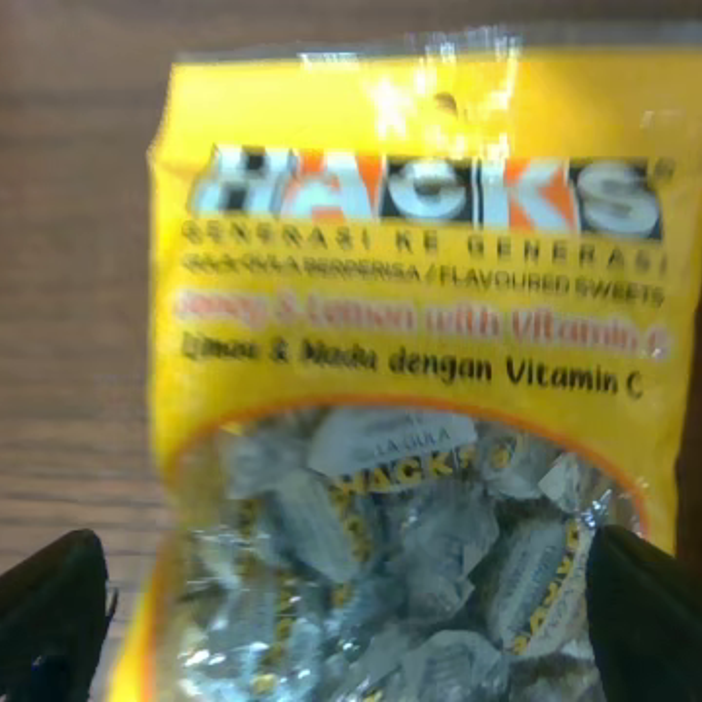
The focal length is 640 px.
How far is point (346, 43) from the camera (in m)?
0.15
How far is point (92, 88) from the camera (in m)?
0.16
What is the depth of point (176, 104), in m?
0.14
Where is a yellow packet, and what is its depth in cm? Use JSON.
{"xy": [431, 194], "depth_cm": 12.1}
